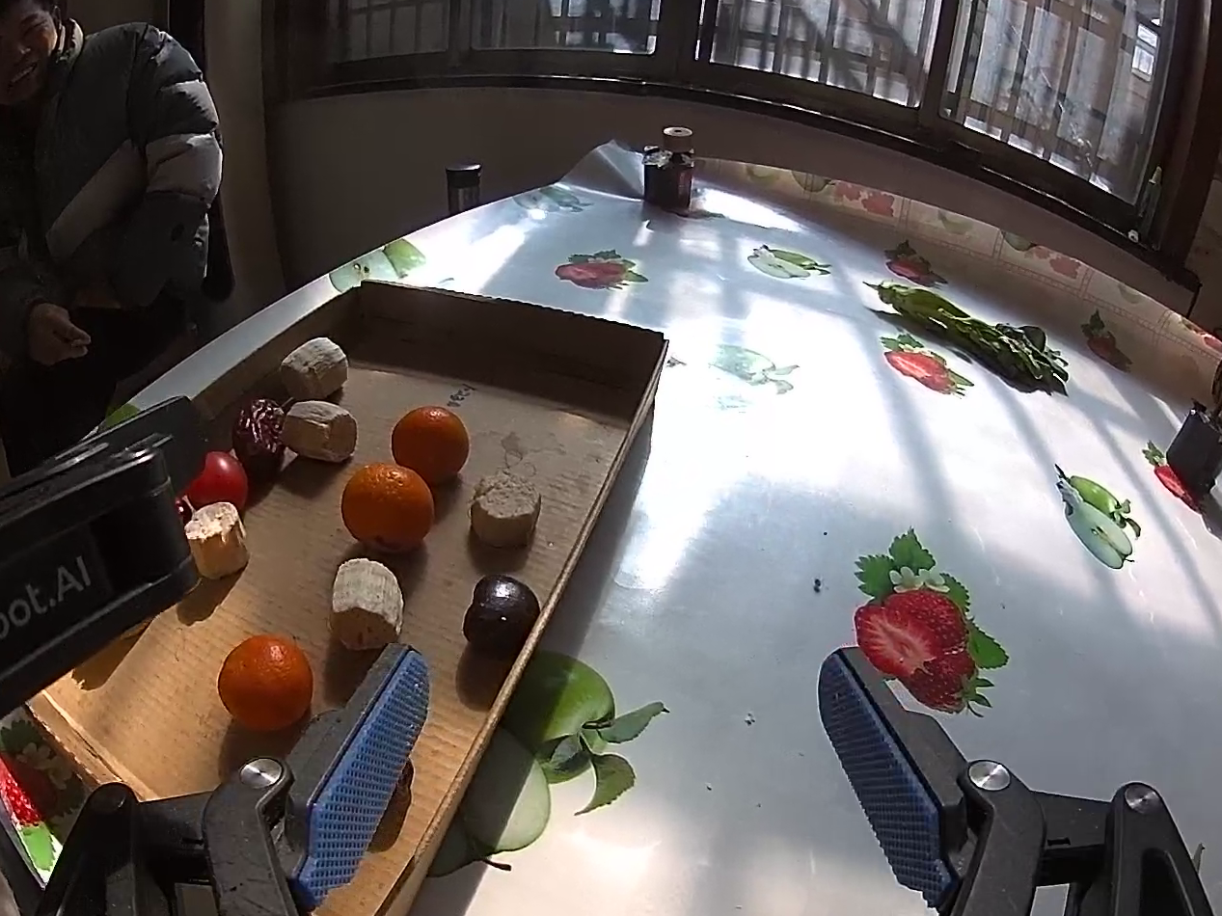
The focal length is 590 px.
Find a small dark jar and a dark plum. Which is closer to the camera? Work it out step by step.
Small dark jar: pixel (670, 169), depth ≈ 59.7 cm
Dark plum: pixel (502, 614), depth ≈ 18.1 cm
Comparison: 18.1 < 59.7
Closer: dark plum
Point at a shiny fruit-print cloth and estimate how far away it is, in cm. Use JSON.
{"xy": [921, 636], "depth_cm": 21.4}
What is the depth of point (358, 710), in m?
0.087
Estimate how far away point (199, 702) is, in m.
0.158
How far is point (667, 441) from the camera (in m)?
0.294
